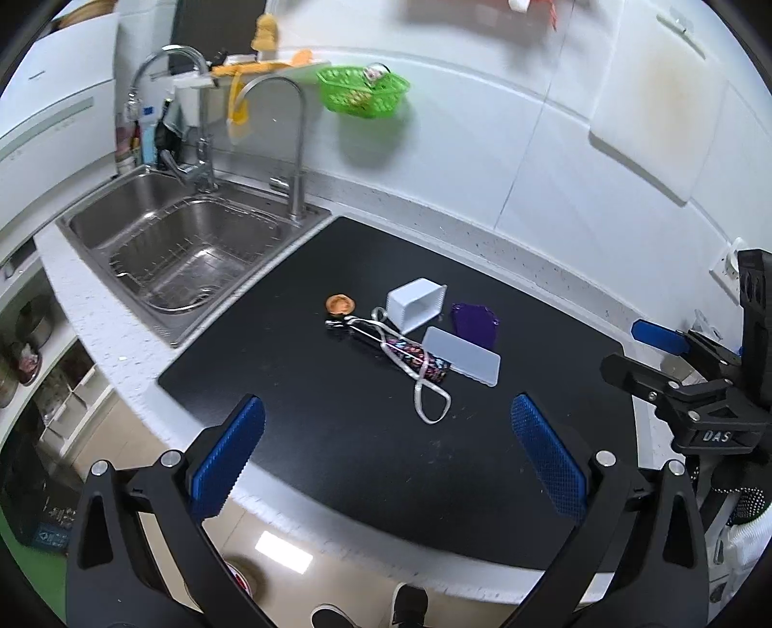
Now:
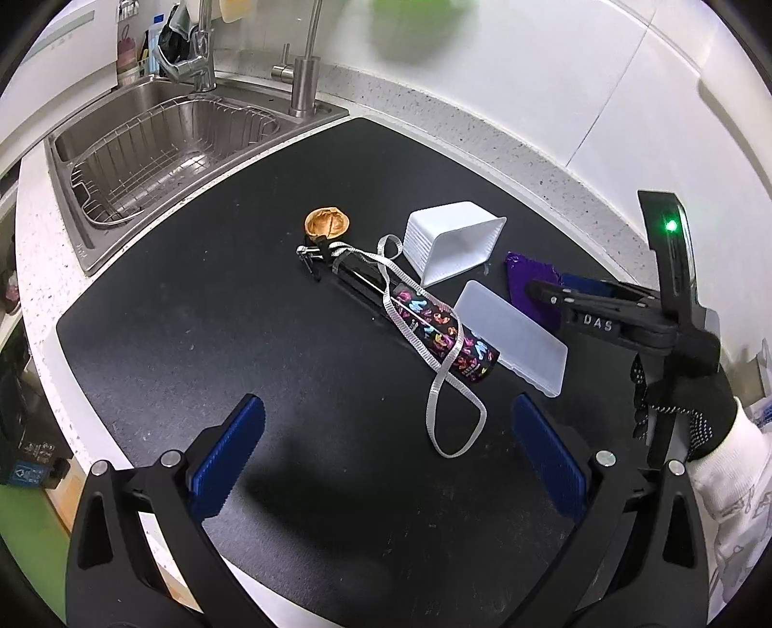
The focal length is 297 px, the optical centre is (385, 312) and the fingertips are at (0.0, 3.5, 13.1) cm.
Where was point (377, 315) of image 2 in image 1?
[378, 354]
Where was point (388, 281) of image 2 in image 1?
[382, 334]
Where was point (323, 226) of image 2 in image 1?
[337, 307]
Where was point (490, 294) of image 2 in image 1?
[443, 332]
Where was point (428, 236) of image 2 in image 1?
[401, 306]
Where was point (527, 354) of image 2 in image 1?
[471, 363]
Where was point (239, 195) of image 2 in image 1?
[275, 289]
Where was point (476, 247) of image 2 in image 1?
[432, 306]
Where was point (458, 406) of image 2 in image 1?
[432, 397]
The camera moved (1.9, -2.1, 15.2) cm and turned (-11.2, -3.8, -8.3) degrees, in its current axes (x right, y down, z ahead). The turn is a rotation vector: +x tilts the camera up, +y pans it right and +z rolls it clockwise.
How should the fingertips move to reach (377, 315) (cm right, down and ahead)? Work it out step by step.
Match in image 1: (378, 354)
Lens distortion: small
Corrected for the turn = (378, 354) rotated by (11.2, 3.8, 8.3) degrees = (396, 296)
Disparity in x = 396 − 377 = 19 px
Pixels from centre = 396 − 385 = 11 px
Depth = (focal length × move right − pixels from centre × move ahead) ÷ disparity = (297 × 1.9 − 11 × 15.2) ÷ 19 = (564.3 − 167.2) ÷ 19 = 397.1 ÷ 19 = 20.9 cm
Right of the camera = (x − centre x) × depth ÷ focal length = (377 − 385) × 20.9 ÷ 297 = -0.6 cm
Down from the camera = (y − centre y) × depth ÷ focal length = (315 − 312) × 20.9 ÷ 297 = 0.2 cm
From the fingertips = (right, down, depth) − fingertips = (-0.6, 0.2, 20.9) − (0.0, 3.5, 13.1) = (-0.6, -3.3, 7.8) cm
Between the fingers? no
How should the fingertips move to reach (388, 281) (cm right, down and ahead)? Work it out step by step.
Match in image 1: (382, 334)
Lens distortion: small
Corrected for the turn = (382, 334) rotated by (11.2, 3.8, 8.3) degrees = (403, 277)
Disparity in x = 403 − 388 = 15 px
Pixels from centre = 403 − 385 = 18 px
Depth = (focal length × move right − pixels from centre × move ahead) ÷ disparity = (297 × 1.9 − 18 × 15.2) ÷ 15 = (564.3 − 273.6) ÷ 15 = 290.7 ÷ 15 = 19.4 cm
Right of the camera = (x − centre x) × depth ÷ focal length = (388 − 385) × 19.4 ÷ 297 = 0.2 cm
Down from the camera = (y − centre y) × depth ÷ focal length = (281 − 312) × 19.4 ÷ 297 = -2.0 cm
From the fingertips = (right, down, depth) − fingertips = (0.2, -2.0, 19.4) − (0.0, 3.5, 13.1) = (0.2, -5.5, 6.3) cm
Between the fingers? no
